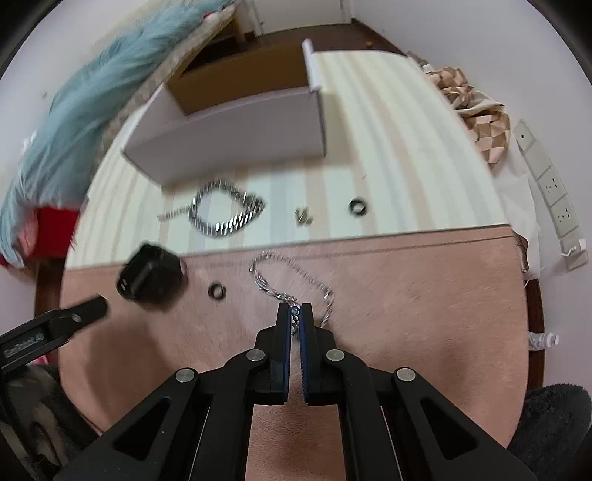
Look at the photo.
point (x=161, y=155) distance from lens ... 17 cm
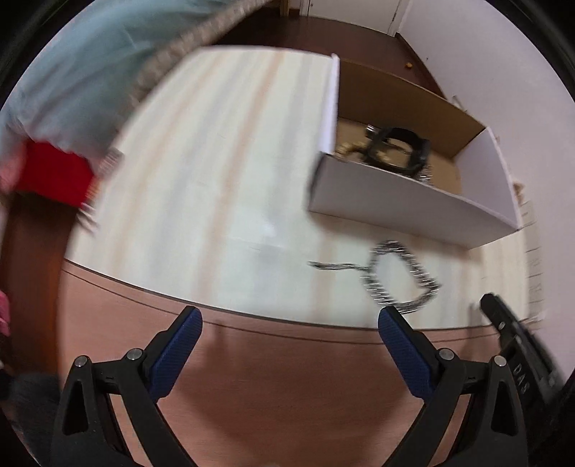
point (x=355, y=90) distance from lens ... 16 cm
